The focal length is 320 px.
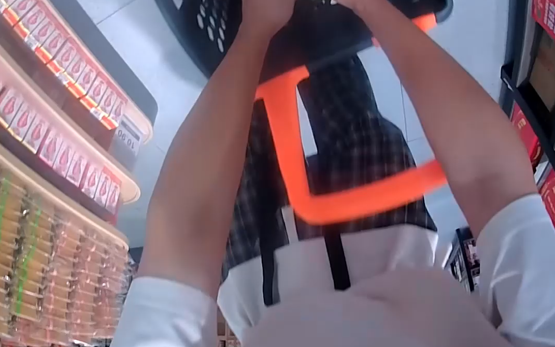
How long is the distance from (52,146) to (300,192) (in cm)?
73.9

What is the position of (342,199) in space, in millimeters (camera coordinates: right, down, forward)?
(76, 31, 371)

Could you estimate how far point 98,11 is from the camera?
2.920ft

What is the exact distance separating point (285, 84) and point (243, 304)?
0.35 meters

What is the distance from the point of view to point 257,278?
486 mm

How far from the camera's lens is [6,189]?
56.2 cm

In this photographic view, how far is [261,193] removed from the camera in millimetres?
552

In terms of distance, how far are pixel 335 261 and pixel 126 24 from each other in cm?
103.1

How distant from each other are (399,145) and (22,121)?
0.88m

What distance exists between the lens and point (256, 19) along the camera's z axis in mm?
350

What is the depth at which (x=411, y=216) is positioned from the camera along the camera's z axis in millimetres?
459

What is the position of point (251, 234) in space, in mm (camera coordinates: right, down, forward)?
(-43, 104, 542)

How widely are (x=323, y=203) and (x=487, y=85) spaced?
4.465 ft

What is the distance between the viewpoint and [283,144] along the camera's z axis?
1.408ft

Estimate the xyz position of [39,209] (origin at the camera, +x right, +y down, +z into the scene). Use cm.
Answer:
(-60.1, 10.4, 64.9)

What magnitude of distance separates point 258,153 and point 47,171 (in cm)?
59.0

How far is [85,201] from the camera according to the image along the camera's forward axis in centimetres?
82.4

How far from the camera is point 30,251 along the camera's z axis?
594mm
